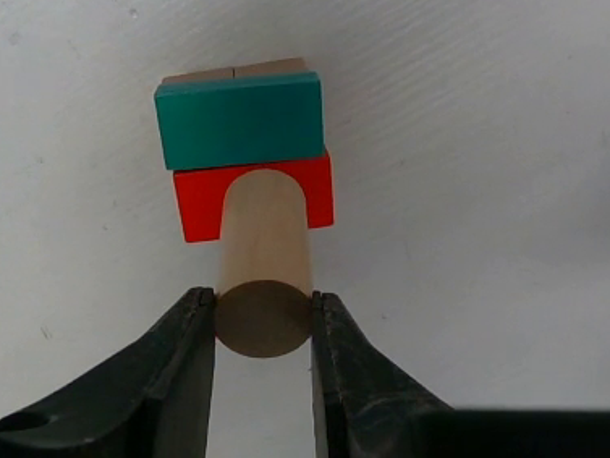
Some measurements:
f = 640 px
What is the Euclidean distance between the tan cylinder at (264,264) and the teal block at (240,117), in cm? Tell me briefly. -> Approximately 6.6 cm.
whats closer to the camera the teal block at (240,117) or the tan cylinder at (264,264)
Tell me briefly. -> The tan cylinder is closest.
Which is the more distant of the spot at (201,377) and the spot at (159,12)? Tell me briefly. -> Farther: the spot at (159,12)
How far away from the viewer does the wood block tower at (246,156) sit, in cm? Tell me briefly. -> Close to 19.8 cm.
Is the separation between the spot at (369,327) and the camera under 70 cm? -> Yep.
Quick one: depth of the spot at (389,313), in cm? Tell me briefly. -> Looks like 27.8 cm.
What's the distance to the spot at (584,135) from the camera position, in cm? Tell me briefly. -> The spot at (584,135) sits about 24.7 cm away.
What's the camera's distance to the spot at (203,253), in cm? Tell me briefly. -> It's 25.4 cm away.
